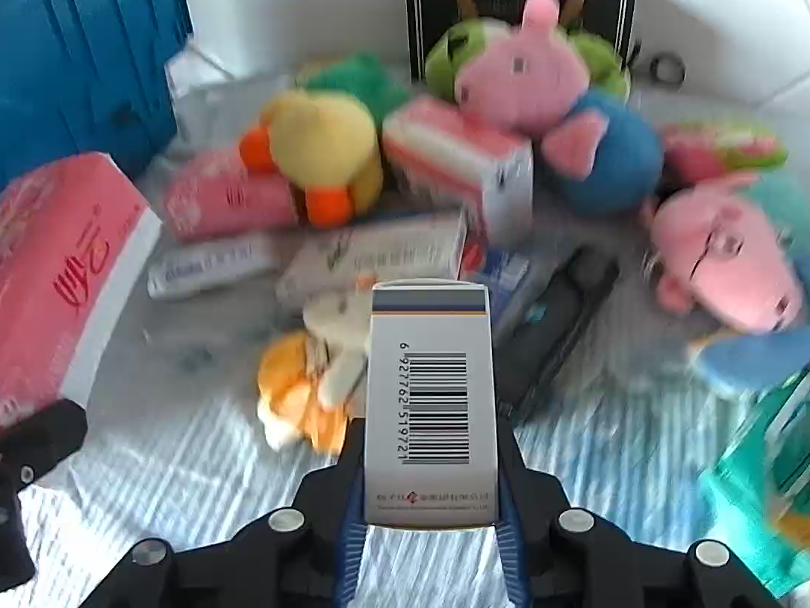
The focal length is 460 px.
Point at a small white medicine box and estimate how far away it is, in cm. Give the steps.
Location: (431, 402)
Edge pixels: (365, 404), (496, 404)
Span in pixels = 496 - 365 = 131 px
Actual span ≈ 3.0 cm
Depth = focal length × actual span / span in pixels = 460 × 3.0 / 131 = 10.5 cm
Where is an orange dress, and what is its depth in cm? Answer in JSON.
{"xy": [309, 379], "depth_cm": 22.1}
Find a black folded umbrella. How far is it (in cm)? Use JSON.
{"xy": [562, 320], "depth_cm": 25.7}
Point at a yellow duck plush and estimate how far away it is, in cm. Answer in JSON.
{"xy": [323, 156], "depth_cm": 29.8}
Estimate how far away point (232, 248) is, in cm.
32.8
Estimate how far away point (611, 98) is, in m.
0.320
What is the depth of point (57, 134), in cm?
26.7
